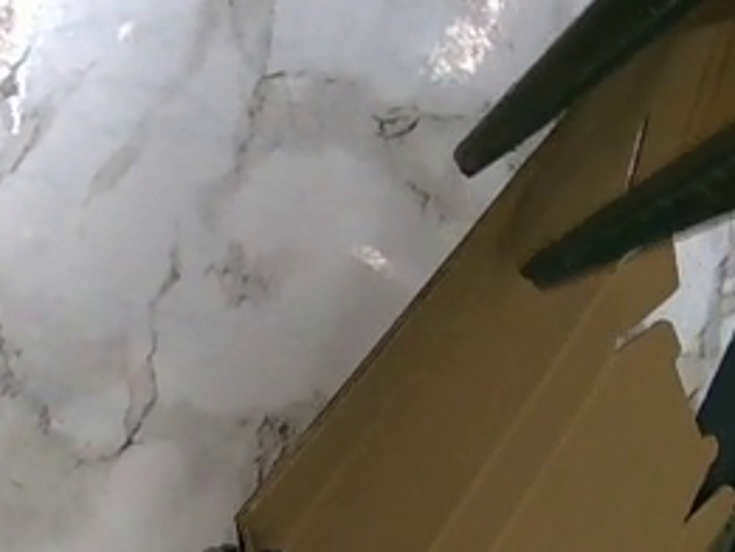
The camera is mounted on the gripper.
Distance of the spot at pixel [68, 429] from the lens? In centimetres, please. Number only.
26.8
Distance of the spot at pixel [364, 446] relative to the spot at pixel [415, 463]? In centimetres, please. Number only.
2.2
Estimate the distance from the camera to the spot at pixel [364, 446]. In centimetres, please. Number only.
15.9
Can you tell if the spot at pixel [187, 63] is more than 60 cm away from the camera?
no
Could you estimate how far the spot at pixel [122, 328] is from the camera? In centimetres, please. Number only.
27.6
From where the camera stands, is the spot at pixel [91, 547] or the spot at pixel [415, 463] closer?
spot at pixel [415, 463]
